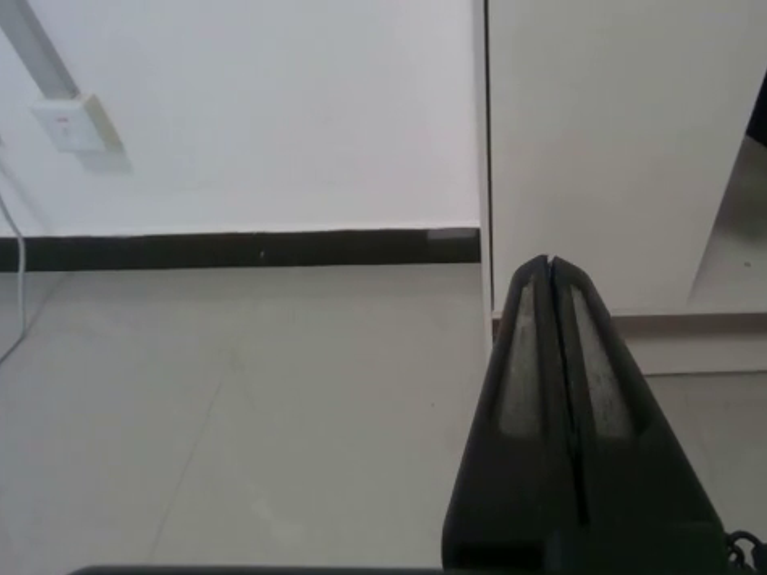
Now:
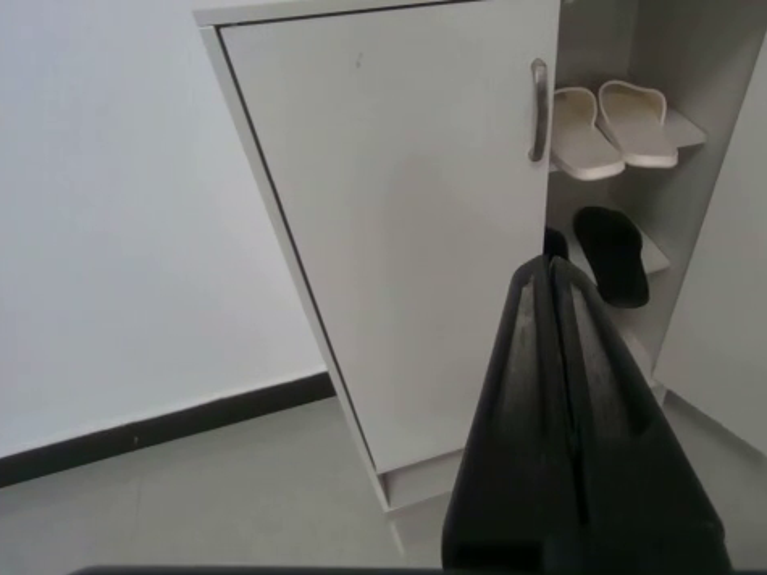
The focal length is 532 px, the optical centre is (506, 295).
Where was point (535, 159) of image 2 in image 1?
out of view
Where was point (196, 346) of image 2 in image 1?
[338, 157]
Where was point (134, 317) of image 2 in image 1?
[289, 102]
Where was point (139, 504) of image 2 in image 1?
[250, 314]
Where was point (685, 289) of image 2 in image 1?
out of view
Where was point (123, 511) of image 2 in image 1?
[235, 315]
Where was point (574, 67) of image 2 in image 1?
out of view
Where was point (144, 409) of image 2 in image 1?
[276, 221]
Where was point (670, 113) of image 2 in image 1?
out of view
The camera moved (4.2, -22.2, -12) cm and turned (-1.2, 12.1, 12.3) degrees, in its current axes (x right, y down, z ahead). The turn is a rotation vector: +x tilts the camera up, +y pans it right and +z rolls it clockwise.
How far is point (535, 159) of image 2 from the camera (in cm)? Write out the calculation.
In image 1: out of view, so can't triangulate
Estimated depth ≈ 47.0 cm
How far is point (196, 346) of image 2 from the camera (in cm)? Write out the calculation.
In image 1: (338, 157)
Lens distortion: small
Without the rotation = (338, 157) rotated by (1.2, -12.1, -12.3) degrees = (172, 186)
Shift in y = 186 − 346 = -160 px
Pixels from centre = 186 − 295 = -109 px
Depth = (focal length × move down − pixels from centre × move ahead) ÷ shift = (532 × (-22.2) − (-109) × (-12)) ÷ (-160) = (-11810.4 − 1308) ÷ (-160) = -13118.4 ÷ (-160) = 82.0 cm
